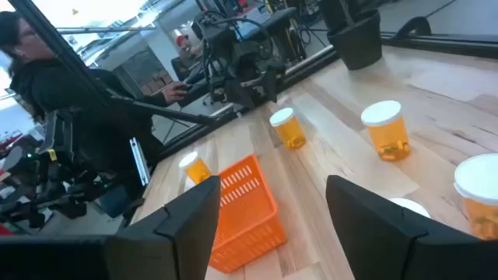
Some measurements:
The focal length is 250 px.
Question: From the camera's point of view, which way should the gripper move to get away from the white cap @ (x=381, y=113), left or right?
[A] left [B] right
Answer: A

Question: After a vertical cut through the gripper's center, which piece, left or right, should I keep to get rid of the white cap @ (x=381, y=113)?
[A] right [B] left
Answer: B

